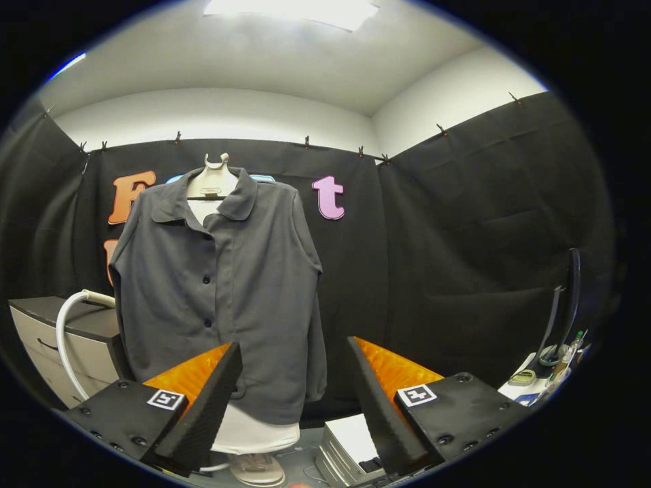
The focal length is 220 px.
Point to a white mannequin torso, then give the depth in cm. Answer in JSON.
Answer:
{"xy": [212, 181], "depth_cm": 44.8}

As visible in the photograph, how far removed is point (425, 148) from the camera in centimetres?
112.2

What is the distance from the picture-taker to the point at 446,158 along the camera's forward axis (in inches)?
39.78

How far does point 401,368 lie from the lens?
0.095 metres

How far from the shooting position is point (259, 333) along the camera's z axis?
383 millimetres

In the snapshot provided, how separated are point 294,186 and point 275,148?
0.313 meters

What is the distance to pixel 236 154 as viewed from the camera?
3.545 feet

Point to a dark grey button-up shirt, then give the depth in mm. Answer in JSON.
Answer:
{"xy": [221, 291], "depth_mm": 378}

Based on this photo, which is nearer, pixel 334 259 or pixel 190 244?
pixel 190 244

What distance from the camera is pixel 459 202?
0.964 m

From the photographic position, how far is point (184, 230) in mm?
378

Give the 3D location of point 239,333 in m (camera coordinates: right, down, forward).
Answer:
(-0.159, 0.196, 0.370)

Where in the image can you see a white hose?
(61, 335)

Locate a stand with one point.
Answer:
(575, 289)

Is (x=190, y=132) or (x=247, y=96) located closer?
(x=190, y=132)

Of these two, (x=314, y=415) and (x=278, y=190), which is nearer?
(x=278, y=190)

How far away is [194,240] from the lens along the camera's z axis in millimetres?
380

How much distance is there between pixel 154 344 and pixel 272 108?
6.204 ft

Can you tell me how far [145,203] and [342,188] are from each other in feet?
3.434

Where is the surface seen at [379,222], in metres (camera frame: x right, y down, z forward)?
(0.311, -0.140, 1.245)

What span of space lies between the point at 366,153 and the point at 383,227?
61.8 cm
